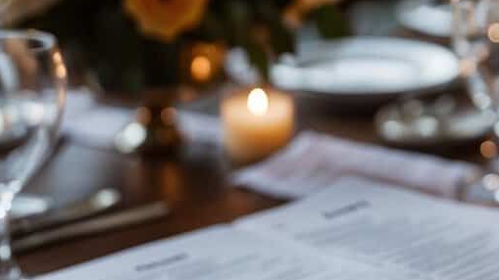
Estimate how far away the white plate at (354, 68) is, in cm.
169.0
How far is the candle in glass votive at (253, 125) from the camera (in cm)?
139.0
